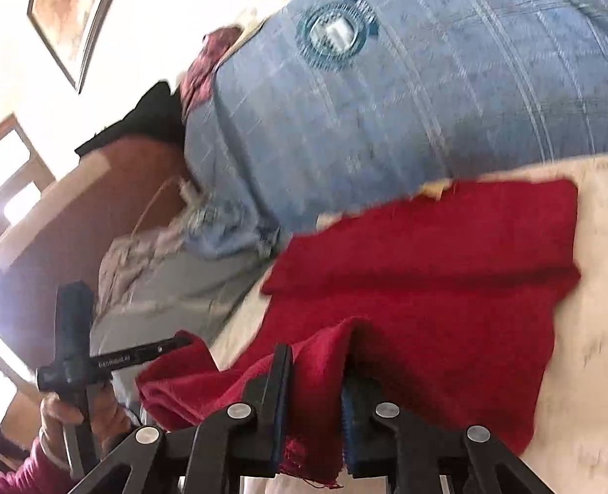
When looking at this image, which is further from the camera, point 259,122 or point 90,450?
point 259,122

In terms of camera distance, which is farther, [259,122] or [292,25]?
[259,122]

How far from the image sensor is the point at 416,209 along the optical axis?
37.5 cm

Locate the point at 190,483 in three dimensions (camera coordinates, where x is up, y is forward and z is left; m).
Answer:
(-0.049, 0.046, 0.025)

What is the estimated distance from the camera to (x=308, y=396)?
87 millimetres

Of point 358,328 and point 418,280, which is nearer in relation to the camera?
point 358,328

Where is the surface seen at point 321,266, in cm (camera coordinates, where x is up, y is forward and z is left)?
(-2.5, 39.0, -2.2)

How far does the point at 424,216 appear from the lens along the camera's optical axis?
34.8 centimetres

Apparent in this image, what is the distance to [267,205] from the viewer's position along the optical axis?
655 mm

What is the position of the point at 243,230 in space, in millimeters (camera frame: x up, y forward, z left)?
(37, 661, 134)

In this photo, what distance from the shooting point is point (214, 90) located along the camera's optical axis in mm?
627

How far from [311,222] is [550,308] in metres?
0.49

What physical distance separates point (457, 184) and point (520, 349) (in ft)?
0.86

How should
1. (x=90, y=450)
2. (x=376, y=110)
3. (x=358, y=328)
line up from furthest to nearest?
(x=376, y=110)
(x=90, y=450)
(x=358, y=328)

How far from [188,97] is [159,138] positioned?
0.559 feet

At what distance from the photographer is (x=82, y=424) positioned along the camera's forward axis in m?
0.19

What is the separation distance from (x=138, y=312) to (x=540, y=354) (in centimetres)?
64.4

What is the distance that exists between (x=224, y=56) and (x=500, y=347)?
28.91 inches

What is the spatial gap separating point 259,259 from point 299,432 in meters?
0.57

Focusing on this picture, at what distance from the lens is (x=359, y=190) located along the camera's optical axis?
0.51 m

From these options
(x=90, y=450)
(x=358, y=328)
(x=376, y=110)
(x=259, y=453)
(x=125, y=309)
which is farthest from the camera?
(x=125, y=309)

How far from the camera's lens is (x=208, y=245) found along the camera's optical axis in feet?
2.14

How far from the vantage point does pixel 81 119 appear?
3.744ft
